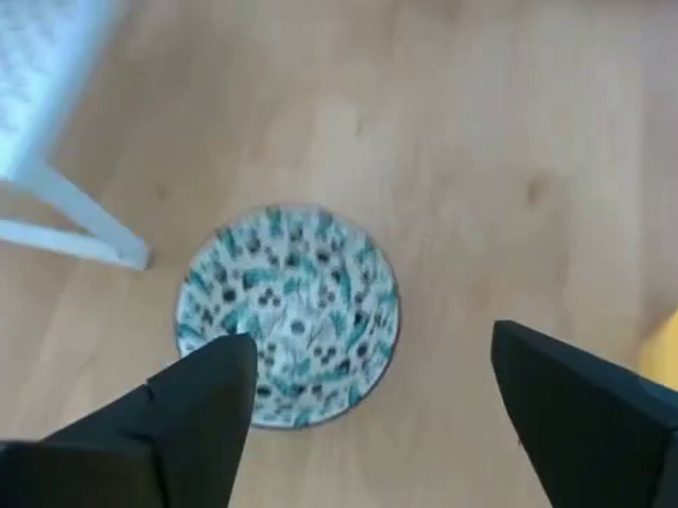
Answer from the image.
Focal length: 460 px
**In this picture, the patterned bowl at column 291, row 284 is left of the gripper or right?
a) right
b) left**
b

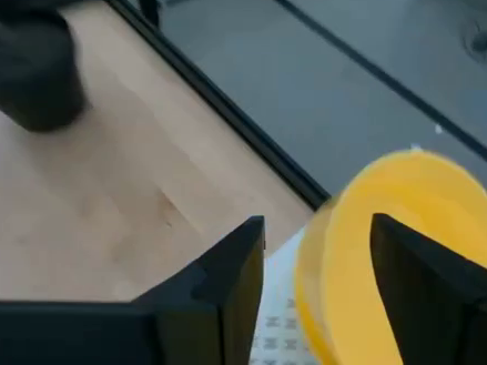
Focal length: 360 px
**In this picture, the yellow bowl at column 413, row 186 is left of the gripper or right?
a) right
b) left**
a

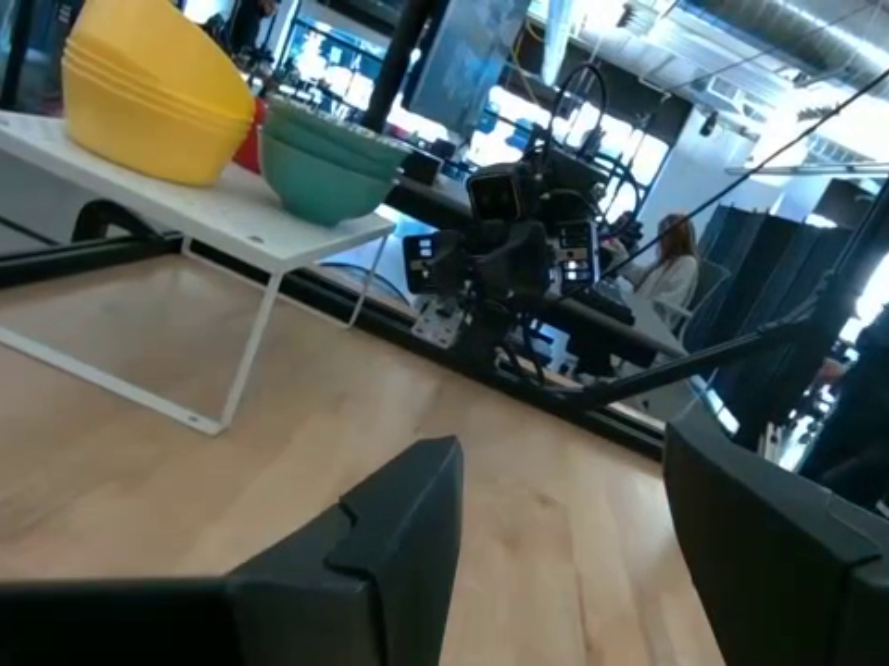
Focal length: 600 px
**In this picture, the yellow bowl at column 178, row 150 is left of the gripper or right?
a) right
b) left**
b

